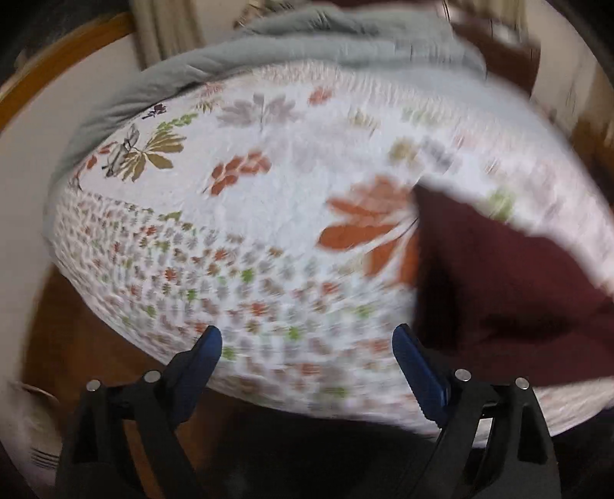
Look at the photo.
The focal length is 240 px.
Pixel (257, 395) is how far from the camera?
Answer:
17.7 cm
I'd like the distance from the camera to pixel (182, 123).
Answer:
36.4 cm
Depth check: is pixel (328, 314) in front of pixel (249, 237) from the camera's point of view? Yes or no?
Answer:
yes
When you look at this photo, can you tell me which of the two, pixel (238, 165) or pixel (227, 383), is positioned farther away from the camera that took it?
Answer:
pixel (238, 165)
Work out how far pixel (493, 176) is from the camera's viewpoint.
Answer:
33.5 cm
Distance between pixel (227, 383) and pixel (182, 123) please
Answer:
44.2 cm
